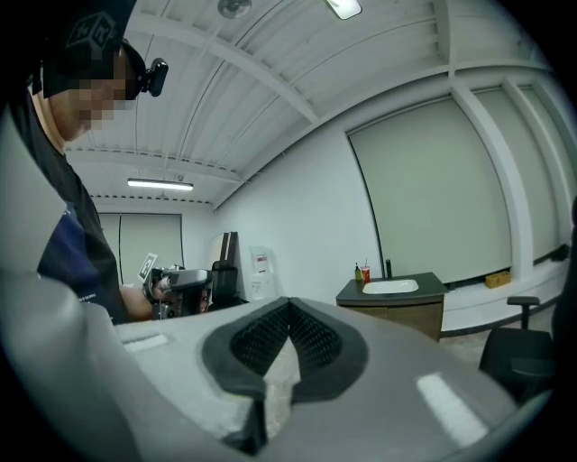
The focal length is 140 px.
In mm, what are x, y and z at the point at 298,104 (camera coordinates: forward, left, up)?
(1141, -79, 1350)

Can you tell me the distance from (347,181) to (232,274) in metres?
2.150

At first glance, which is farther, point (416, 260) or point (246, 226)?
point (246, 226)

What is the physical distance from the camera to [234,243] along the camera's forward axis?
2856mm

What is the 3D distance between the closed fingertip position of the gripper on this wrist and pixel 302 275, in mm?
1793

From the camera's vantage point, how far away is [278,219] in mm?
2094

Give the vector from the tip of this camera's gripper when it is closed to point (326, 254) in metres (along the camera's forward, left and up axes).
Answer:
(1.463, -0.427, -0.235)

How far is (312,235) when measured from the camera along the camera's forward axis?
1.697 metres

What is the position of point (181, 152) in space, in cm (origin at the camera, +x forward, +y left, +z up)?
(154.9, 165.4, 118.6)

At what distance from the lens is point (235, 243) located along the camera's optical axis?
2886 mm

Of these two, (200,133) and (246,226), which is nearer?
(200,133)

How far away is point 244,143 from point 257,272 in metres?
2.003

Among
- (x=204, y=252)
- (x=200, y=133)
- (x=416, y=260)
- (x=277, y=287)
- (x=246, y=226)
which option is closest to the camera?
(x=416, y=260)

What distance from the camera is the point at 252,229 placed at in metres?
2.545

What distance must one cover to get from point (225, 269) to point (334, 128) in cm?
262.3

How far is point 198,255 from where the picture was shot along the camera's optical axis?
3.304 m

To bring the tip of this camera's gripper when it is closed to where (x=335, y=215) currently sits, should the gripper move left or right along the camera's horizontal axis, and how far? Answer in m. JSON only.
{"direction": "right", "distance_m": 0.510}

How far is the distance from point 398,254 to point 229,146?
8.597 ft

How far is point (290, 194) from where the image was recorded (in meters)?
1.923

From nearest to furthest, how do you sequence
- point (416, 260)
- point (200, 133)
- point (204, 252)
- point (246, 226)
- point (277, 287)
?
1. point (416, 260)
2. point (200, 133)
3. point (277, 287)
4. point (246, 226)
5. point (204, 252)

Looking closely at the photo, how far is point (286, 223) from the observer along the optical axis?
197.8cm

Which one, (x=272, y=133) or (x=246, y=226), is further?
(x=246, y=226)

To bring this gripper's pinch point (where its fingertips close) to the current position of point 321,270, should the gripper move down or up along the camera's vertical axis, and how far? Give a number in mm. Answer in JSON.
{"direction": "down", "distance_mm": 434}

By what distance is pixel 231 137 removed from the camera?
162.0cm

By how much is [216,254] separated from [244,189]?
157.5cm

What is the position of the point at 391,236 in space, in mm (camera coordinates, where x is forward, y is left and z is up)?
(1214, -1032, -64)

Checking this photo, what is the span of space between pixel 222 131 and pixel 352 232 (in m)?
2.068
